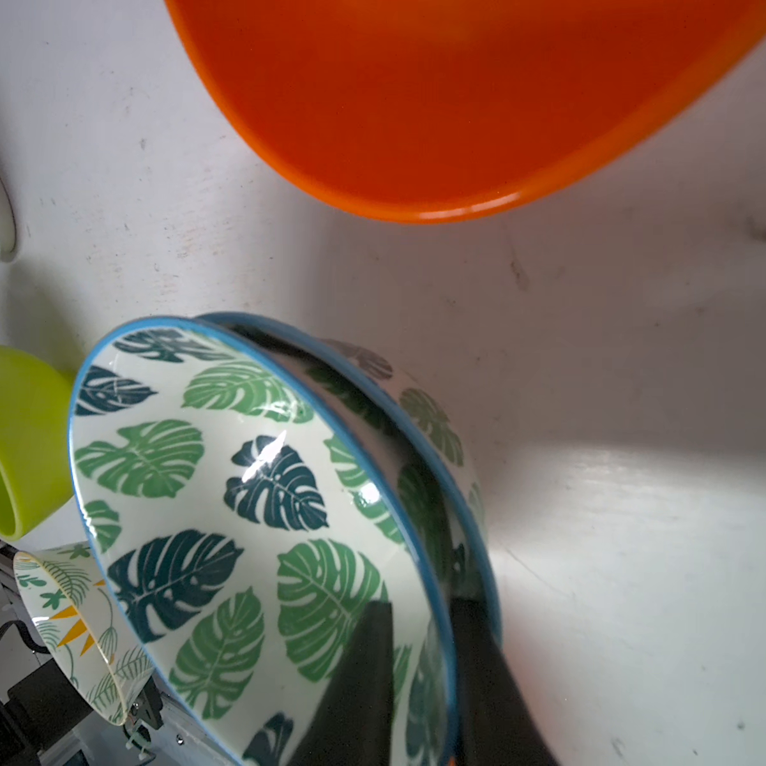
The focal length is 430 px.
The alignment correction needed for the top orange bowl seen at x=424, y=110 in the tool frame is 0.0 centimetres to the right and 9.4 centimetres up.
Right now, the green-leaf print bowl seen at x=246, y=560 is 7.9 centimetres from the gripper tips.
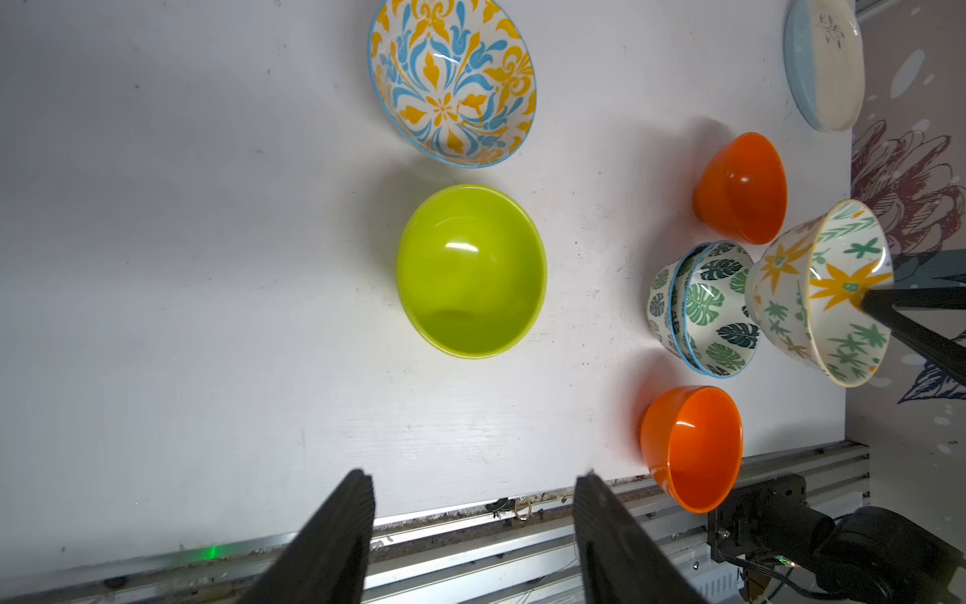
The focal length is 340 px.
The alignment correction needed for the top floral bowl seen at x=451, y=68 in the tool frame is 2.2 centimetres to the left and 11.8 centimetres up.
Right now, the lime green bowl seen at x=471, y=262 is 19.5 centimetres from the gripper tips.
